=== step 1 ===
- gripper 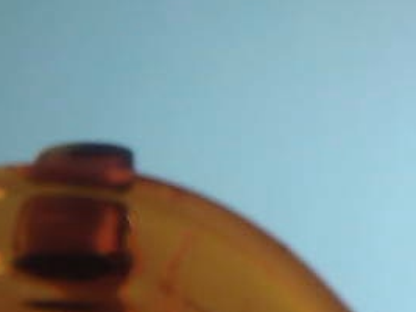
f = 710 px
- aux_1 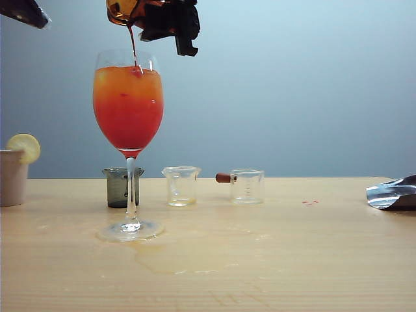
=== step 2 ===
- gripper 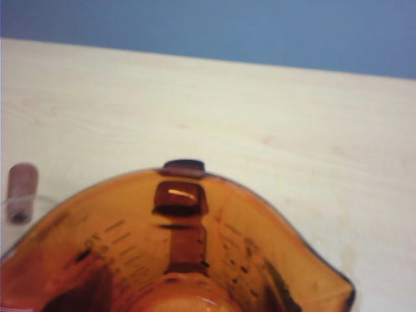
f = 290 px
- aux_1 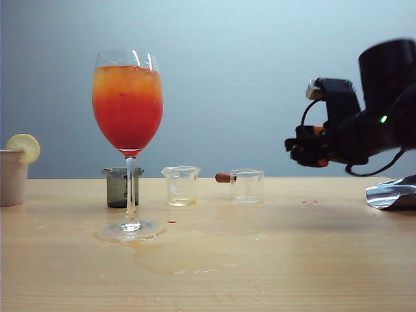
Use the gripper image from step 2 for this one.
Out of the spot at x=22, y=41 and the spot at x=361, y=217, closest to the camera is the spot at x=361, y=217.
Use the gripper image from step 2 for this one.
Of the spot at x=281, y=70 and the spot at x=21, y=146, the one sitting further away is the spot at x=281, y=70.
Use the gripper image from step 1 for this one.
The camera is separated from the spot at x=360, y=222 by 25.0 inches.
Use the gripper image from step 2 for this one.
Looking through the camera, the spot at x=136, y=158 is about 11.4 inches away.
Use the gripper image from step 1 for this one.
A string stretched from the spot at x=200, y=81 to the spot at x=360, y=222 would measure 7.6 inches.
